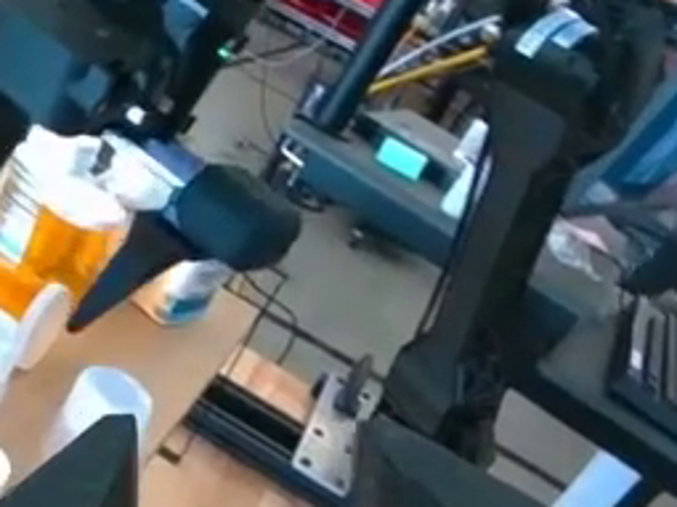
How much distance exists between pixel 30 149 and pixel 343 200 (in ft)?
2.213

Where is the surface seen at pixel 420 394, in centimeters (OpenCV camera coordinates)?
(5.8, 10.4, 65.2)

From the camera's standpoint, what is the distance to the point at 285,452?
69.4 centimetres

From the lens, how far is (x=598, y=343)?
1.172 metres

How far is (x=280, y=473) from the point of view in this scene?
0.683m

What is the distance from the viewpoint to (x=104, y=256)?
18.25 inches

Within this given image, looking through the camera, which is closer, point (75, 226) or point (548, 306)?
point (75, 226)

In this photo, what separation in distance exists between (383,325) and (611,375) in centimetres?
202.3

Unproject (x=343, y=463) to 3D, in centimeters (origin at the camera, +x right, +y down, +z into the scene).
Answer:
(0.3, 17.3, 71.6)

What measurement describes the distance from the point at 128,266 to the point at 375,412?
0.443 meters

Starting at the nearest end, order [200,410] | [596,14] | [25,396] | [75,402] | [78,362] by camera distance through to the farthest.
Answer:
[75,402] → [25,396] → [78,362] → [596,14] → [200,410]

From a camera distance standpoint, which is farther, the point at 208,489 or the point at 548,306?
the point at 548,306

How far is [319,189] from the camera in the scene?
1.134 m

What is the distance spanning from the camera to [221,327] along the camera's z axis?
1.786 ft

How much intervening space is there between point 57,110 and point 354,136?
919 mm

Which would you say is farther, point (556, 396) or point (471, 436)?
point (556, 396)

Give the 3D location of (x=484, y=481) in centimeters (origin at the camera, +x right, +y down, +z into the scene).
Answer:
(1.4, 2.2, 8.7)

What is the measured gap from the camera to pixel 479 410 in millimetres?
650

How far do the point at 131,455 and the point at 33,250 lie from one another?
39.2 centimetres

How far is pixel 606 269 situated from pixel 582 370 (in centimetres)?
20.3

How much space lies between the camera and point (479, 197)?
23.06 inches

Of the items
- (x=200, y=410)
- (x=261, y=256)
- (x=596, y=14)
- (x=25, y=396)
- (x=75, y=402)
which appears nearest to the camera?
(x=75, y=402)

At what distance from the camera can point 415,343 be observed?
0.659 m
